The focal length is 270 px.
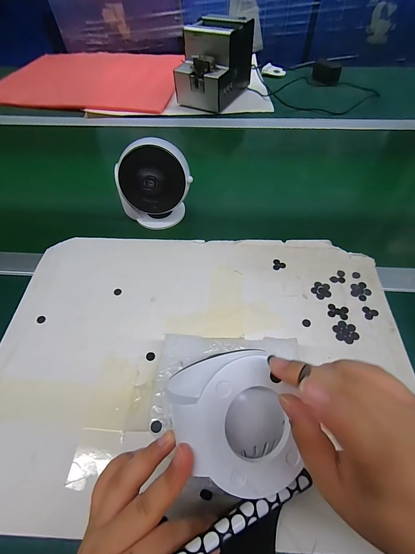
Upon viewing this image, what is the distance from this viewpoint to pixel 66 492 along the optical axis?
0.847ft

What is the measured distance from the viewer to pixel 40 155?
767mm

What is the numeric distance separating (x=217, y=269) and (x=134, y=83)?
82.7 cm

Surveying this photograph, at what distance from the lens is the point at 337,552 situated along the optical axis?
228mm

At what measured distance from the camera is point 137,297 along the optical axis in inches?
14.71

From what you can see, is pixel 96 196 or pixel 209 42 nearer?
pixel 209 42

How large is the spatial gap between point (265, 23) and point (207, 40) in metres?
0.391

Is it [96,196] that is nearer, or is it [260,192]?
[96,196]

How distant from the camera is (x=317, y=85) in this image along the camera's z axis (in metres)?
0.759

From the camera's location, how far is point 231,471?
0.173 meters

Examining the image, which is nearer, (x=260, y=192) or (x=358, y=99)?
(x=358, y=99)

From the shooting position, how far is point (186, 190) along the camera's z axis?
422 mm

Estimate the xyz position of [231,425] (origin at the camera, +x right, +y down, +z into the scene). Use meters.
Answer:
(0.017, 0.105, 0.193)

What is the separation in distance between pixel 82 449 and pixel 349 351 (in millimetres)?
313

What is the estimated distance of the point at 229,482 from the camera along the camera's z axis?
0.564ft

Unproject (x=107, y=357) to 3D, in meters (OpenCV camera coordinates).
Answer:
(-0.122, 0.098, 0.332)

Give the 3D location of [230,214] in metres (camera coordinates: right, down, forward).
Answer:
(0.111, -0.302, 1.333)

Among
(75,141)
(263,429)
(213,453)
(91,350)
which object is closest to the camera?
(213,453)

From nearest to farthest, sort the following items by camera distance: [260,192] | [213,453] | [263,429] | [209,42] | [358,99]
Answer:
[213,453] < [263,429] < [209,42] < [358,99] < [260,192]

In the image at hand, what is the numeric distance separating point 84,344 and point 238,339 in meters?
0.194

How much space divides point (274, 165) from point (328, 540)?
3.966 feet

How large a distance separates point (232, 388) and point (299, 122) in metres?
0.715

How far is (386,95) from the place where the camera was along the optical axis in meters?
0.693
